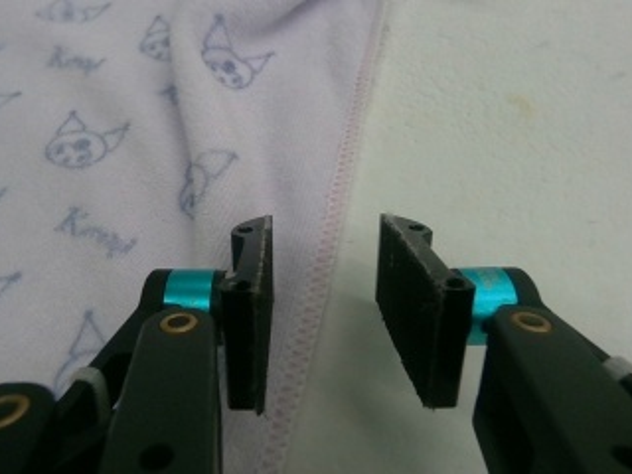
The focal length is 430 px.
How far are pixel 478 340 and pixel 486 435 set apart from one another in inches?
0.59

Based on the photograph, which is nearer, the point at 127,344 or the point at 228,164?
the point at 127,344

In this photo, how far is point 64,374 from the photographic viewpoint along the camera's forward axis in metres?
0.093

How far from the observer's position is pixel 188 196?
4.67 inches

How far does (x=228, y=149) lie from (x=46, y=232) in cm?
5.6

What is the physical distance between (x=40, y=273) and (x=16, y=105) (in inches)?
3.26

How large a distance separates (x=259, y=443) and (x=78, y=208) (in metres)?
0.082

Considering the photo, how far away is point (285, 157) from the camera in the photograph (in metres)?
0.130

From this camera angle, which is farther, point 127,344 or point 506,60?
point 506,60

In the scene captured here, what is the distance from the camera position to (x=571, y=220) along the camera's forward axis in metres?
0.124

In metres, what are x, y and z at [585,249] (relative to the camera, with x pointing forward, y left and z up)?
(0.120, -0.071, -0.003)

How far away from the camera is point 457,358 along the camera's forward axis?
0.073 m

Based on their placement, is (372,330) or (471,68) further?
(471,68)

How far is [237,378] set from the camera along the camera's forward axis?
72 mm

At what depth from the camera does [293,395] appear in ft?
0.334

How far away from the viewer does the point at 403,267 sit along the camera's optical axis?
0.279ft

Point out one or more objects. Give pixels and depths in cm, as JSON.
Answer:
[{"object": "garment", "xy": [60, 119], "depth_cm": 14.4}]

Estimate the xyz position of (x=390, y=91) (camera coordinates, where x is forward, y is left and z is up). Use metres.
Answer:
(0.150, -0.025, 0.050)
